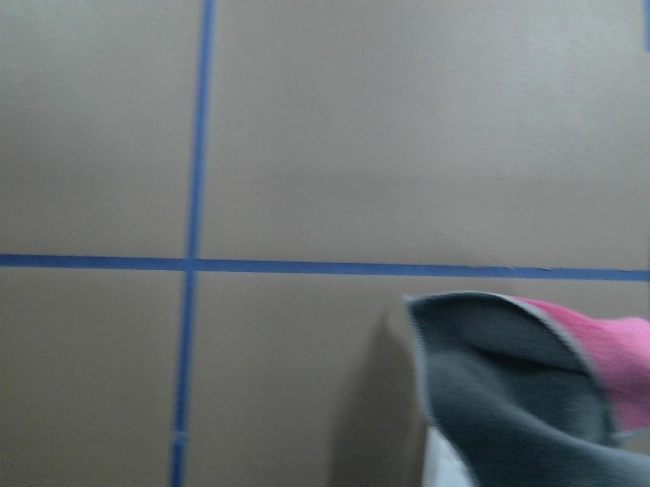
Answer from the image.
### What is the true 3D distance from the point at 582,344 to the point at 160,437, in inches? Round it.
Approximately 12 in.

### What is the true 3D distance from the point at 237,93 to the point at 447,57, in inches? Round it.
Approximately 7 in.

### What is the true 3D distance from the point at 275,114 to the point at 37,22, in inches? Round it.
Approximately 8 in.

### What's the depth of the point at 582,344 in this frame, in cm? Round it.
Approximately 31 cm.

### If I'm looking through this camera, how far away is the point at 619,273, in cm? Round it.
Approximately 41 cm.

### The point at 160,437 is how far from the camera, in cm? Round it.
Approximately 37 cm.

